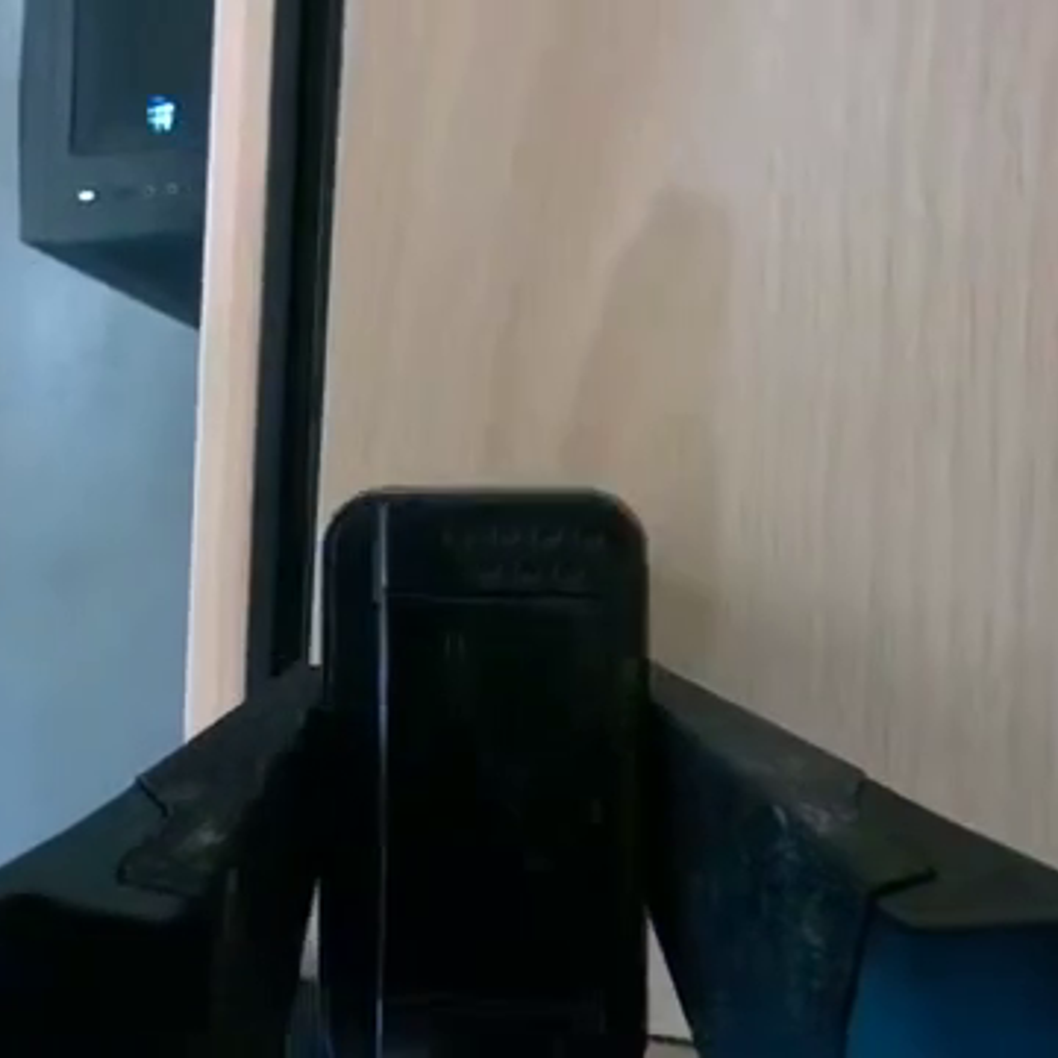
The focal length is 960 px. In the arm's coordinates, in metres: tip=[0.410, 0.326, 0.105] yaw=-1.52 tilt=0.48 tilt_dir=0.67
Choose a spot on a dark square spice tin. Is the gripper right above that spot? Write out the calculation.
Dark square spice tin: at (483, 771)
Spot straight below the gripper: (477, 702)
Gap right in the picture ≈ 0.005 m
Gap up in the picture ≈ -0.003 m
Picture right, in the arm's axes = (cos(yaw), sin(yaw)) = (cos(-1.52), sin(-1.52)) = (0.051, -0.999)
Picture up, in the arm's axes = (-sin(yaw), cos(yaw)) = (0.999, 0.051)
Move = gap right · picture right + gap up · picture up = 0.005 · (0.051, -0.999) + (-0.003) · (0.999, 0.051) = (-0.003, -0.005) m
Goal = tip + move = (0.410, 0.326) + (-0.003, -0.005) = (0.407, 0.321) m
Distance to move = √((-0.003)² + (-0.005)²) = 0.006 m
Lined up (within 0.02 m)? 0.006 < 0.02, so yes
